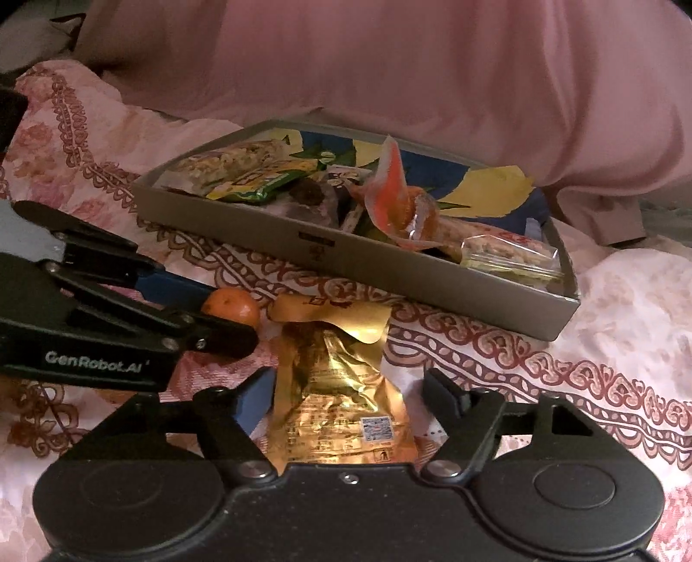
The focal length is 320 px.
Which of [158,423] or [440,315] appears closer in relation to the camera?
[158,423]

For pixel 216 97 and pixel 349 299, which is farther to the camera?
pixel 216 97

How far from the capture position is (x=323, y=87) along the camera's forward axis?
480 mm

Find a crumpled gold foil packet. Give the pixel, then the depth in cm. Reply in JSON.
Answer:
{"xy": [341, 389], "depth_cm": 14.6}

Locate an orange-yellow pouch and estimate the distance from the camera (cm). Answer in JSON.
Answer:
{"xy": [333, 315], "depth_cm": 16.5}

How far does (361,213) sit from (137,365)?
0.191 meters

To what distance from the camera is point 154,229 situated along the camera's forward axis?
0.244 metres

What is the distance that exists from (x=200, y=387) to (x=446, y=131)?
41.5 centimetres

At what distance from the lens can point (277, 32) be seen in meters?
0.436

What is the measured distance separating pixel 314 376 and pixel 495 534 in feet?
0.386

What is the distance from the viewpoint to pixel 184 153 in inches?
10.86

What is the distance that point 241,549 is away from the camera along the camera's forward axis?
0.119 feet

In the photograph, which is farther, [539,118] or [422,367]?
[539,118]

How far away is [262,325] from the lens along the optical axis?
177 mm

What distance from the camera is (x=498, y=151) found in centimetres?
35.5

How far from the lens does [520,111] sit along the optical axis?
1.040ft

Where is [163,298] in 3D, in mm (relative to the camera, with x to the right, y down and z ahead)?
(-104, 0, 159)

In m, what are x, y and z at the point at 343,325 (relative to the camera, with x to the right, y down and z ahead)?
(-0.003, 0.013, 0.161)

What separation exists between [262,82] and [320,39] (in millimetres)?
150
